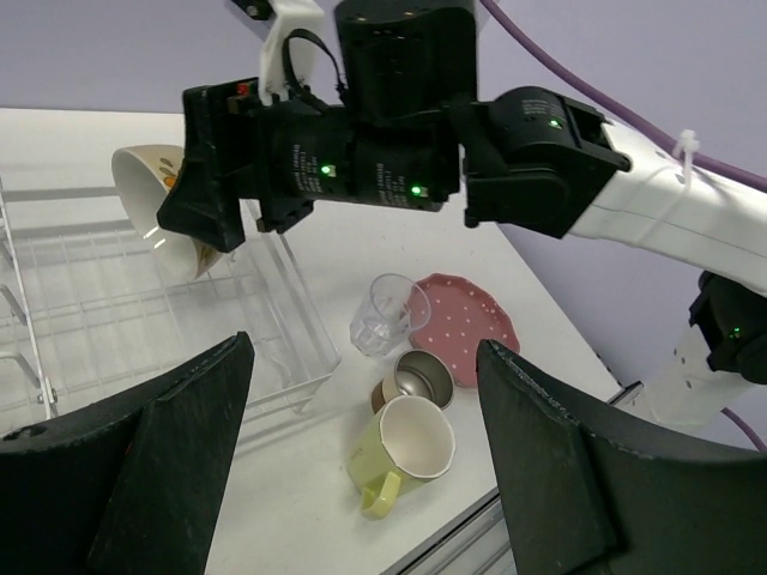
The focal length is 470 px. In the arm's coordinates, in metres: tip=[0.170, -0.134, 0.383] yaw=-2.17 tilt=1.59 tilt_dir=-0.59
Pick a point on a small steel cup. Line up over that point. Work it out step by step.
Small steel cup: pixel (420, 374)
Spot straight below the gripper: (187, 560)
Error right in the image ≈ 0.214 m
Error up in the image ≈ 0.217 m
Image right, in the arm's axes = (cos(yaw), sin(yaw)) = (cos(-2.17), sin(-2.17)) = (-0.564, -0.826)
Image up, in the arm's axes = (-sin(yaw), cos(yaw)) = (0.826, -0.564)
Move = error right × image right + error up × image up = 0.214 × (-0.564, -0.826) + 0.217 × (0.826, -0.564) = (0.059, -0.299) m
New position = tip + move = (0.170, -0.134) + (0.059, -0.299) = (0.229, -0.433) m
Distance to move = √(0.059² + (-0.299)²) = 0.305 m
Lined up before the move (within 0.02 m)? 0.305 ≥ 0.02, so no
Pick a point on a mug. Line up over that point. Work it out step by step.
Mug: pixel (405, 448)
Spot straight below the gripper: (187, 560)
Error right in the image ≈ 0.182 m
Error up in the image ≈ 0.110 m
Image right, in the arm's axes = (cos(yaw), sin(yaw)) = (cos(-2.17), sin(-2.17)) = (-0.564, -0.826)
Image up, in the arm's axes = (-sin(yaw), cos(yaw)) = (0.826, -0.564)
Move = error right × image right + error up × image up = 0.182 × (-0.564, -0.826) + 0.110 × (0.826, -0.564) = (-0.012, -0.212) m
New position = tip + move = (0.170, -0.134) + (-0.012, -0.212) = (0.158, -0.346) m
Distance to move = √((-0.012)² + (-0.212)²) = 0.212 m
Lined up before the move (within 0.02 m)? 0.212 ≥ 0.02, so no
